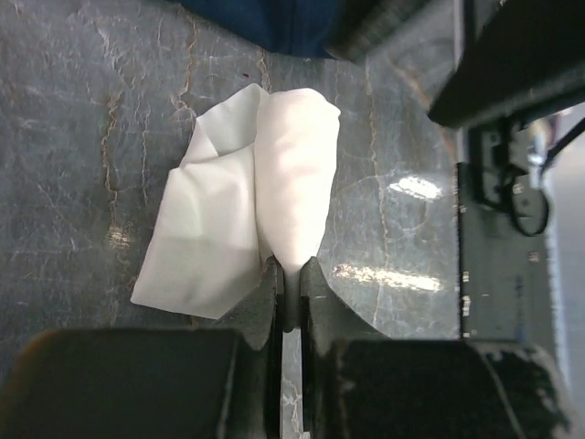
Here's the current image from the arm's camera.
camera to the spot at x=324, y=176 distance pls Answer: Around 0.142 metres.
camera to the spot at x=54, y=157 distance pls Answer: Around 0.121 metres.
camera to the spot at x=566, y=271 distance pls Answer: Around 0.304 metres.
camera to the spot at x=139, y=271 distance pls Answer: Around 0.129 metres.
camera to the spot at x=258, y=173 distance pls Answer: Around 0.140 metres.
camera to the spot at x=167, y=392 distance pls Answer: Around 0.031 metres.
